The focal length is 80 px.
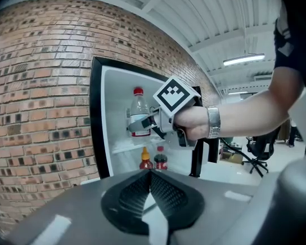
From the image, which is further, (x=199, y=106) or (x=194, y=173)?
(x=194, y=173)

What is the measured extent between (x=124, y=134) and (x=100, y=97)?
0.862ft

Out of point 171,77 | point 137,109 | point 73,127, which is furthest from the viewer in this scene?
point 73,127

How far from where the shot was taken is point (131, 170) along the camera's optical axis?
39.9 centimetres

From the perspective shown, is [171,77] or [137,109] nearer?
[171,77]

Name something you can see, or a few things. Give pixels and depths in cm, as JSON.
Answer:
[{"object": "bottle", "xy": [139, 112], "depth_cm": 25.4}, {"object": "red cap", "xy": [160, 149], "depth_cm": 35.5}]

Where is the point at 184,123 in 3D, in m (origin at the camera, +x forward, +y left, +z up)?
(0.174, -0.065, -0.001)

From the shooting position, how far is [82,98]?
0.39 m

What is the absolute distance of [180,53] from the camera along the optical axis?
1.23 metres

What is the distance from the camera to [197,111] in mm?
167

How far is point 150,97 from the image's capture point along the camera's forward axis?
1.280ft

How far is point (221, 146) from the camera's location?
5.799 feet

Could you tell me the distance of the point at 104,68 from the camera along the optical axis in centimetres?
15.4

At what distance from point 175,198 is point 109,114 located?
0.37 metres

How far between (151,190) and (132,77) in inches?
9.75

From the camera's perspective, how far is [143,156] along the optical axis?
30.2cm

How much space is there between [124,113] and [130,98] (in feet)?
0.27

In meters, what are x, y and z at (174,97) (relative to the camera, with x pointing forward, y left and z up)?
(0.166, -0.043, 0.050)
